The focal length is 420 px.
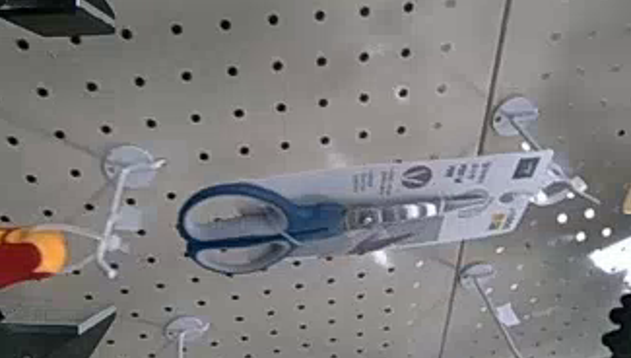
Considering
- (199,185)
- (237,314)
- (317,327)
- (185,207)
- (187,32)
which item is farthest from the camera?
(317,327)

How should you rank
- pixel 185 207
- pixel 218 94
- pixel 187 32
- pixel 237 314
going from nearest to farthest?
pixel 185 207
pixel 187 32
pixel 218 94
pixel 237 314

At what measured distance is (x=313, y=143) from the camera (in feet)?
1.001

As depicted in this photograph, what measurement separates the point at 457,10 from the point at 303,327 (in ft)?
1.016

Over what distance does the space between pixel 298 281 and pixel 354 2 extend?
23.7 centimetres

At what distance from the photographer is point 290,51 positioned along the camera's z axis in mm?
266

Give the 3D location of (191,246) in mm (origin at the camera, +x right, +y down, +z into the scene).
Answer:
(-69, 37, 234)

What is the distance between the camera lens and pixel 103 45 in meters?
0.244

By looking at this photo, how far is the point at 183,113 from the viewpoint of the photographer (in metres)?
0.275

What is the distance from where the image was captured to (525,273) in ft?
1.429

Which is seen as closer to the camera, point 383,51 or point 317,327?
point 383,51

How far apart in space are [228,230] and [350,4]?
155 millimetres

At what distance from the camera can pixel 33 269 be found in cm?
21.2

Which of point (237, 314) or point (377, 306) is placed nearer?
point (237, 314)

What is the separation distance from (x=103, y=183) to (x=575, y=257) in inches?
17.71

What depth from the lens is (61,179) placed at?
0.285 metres

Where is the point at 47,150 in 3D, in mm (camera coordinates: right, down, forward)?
(-175, -19, 272)

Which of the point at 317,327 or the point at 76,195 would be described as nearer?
the point at 76,195

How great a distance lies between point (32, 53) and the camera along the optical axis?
240mm

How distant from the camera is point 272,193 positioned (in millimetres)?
219

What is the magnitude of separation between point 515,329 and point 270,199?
40.6cm

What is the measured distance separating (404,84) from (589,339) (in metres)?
0.461

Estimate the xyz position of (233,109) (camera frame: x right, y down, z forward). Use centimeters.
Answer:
(-5.4, -4.6, 28.0)
